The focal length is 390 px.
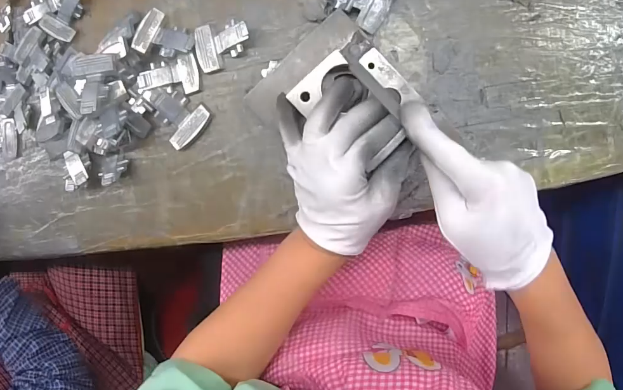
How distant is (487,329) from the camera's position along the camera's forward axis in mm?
418

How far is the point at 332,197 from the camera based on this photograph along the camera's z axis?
0.945ft

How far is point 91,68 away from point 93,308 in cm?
43.6

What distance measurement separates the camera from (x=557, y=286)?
10.09 inches

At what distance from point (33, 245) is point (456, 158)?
0.495 metres

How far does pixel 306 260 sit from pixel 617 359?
67.2 centimetres

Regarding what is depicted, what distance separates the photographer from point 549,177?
34.7 cm

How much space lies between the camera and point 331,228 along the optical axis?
0.308 meters

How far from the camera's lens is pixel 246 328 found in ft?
1.072

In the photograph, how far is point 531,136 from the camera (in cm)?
34.4

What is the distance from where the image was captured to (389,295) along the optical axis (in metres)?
0.420

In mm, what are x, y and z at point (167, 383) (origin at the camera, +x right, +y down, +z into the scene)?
(-121, 160, 286)

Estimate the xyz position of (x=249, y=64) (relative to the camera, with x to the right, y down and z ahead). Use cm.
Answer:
(-5.9, -12.4, 35.6)

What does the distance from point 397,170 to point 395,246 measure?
0.176 meters

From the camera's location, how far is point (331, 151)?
28.7cm

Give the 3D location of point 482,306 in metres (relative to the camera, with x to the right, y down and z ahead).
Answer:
(0.198, 0.132, 0.411)

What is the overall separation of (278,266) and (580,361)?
293mm
